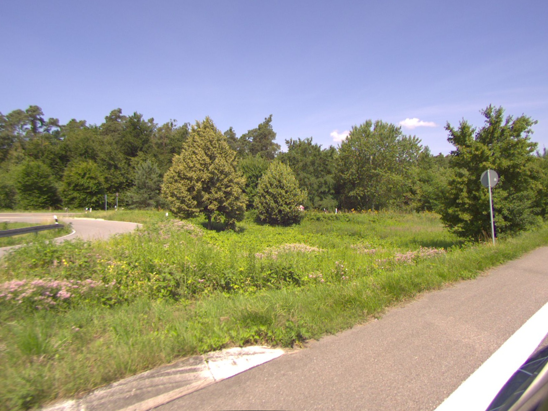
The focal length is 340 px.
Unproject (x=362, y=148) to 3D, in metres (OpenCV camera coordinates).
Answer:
(14.17, -8.79, 55.52)

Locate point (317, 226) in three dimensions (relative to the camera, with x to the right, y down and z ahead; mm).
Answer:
(3948, 1867, 31270)

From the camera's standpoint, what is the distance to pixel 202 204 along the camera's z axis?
27.5 m

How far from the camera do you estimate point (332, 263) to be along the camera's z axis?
14.7 metres

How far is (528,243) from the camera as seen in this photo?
1198 cm

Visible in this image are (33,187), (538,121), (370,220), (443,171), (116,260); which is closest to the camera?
(116,260)

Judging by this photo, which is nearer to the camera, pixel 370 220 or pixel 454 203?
pixel 454 203

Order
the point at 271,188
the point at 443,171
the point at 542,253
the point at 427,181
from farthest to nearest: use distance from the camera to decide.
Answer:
the point at 443,171
the point at 427,181
the point at 271,188
the point at 542,253

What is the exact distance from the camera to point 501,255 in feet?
30.5

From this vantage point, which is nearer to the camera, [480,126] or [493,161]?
[493,161]

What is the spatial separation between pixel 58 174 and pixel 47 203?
8.91m

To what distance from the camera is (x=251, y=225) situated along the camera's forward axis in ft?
115

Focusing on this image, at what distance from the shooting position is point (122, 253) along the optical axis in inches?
270

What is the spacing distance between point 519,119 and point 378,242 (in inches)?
403

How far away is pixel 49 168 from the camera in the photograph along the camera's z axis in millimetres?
61416

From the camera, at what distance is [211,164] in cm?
2861

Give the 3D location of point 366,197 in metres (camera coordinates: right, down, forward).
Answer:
(15.14, -1.21, 57.05)

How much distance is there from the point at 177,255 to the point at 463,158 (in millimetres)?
15863

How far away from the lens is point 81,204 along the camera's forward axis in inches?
2073

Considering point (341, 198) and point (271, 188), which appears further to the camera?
point (341, 198)

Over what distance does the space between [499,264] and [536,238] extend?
22.7ft

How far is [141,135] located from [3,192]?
26083 millimetres

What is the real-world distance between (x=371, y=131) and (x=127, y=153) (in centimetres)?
4890
